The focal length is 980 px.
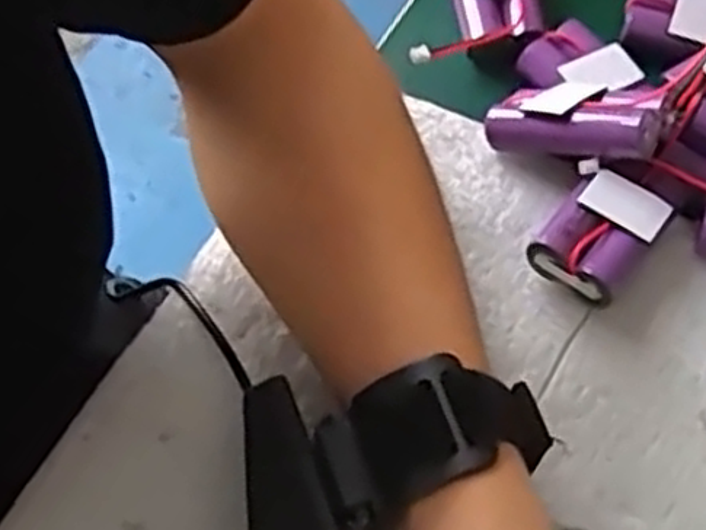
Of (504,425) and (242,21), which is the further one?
(242,21)

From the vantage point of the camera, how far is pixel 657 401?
0.336m

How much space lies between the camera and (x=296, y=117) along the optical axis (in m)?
0.324

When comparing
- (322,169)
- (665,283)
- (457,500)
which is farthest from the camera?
(665,283)

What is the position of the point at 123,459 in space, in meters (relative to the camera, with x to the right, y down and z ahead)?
(-0.076, 0.064, 0.328)

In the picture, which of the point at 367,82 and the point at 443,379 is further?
the point at 367,82

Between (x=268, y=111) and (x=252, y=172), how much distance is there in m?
0.022

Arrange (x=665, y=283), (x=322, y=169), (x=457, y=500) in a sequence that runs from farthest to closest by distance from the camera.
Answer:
1. (x=665, y=283)
2. (x=322, y=169)
3. (x=457, y=500)

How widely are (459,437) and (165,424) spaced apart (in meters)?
0.114

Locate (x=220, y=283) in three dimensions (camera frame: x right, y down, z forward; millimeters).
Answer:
(-48, 7, 364)

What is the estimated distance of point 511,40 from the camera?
1.361 feet

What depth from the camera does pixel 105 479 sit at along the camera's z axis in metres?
0.326

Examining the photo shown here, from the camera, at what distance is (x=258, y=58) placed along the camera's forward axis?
33.2cm

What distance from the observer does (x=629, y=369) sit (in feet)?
1.120

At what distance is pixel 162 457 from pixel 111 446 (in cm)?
1.8

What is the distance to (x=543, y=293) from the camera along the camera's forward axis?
14.02 inches

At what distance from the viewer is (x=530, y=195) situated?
0.379 meters

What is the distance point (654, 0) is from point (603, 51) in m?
0.041

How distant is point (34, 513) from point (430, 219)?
15.9cm

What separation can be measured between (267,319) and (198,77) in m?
0.088

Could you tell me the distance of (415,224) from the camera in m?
0.315

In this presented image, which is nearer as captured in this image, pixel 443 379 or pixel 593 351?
pixel 443 379

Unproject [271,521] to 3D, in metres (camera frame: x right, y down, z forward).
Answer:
(-0.024, 0.077, 0.294)
